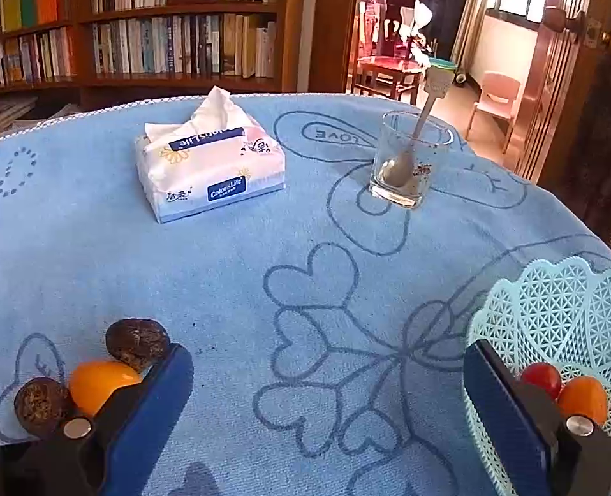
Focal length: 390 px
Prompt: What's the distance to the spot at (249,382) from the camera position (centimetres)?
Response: around 22.5 centimeters

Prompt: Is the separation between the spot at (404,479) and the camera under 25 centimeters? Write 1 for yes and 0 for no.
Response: 1

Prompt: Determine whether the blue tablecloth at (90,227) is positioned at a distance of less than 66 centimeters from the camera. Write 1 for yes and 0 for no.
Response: 1

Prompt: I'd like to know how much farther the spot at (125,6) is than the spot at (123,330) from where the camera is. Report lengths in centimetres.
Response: around 90.3 centimeters

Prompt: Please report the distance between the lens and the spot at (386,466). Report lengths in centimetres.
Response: around 18.7 centimeters

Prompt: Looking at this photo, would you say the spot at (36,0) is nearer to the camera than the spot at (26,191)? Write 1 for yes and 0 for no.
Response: 0

